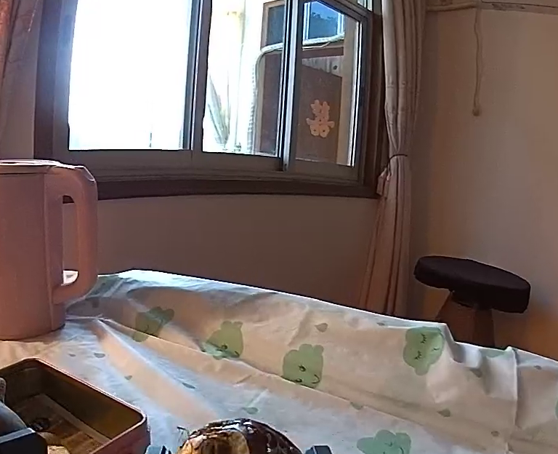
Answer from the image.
**Question:** ok so the point at (297, 54) and the point at (381, 168), which one is further away from the camera in this shot
Tell me briefly.
**Answer:** The point at (381, 168) is the farther one.

**Question:** What is the depth value of the point at (458, 134)? Round it. Tell me briefly.
**Answer:** It's roughly 246 cm from the lens.

**Question:** Depth comparison between the point at (471, 207) and the point at (553, 267): which is farther? Tell me briefly.
**Answer:** The more distant is the point at (471, 207).

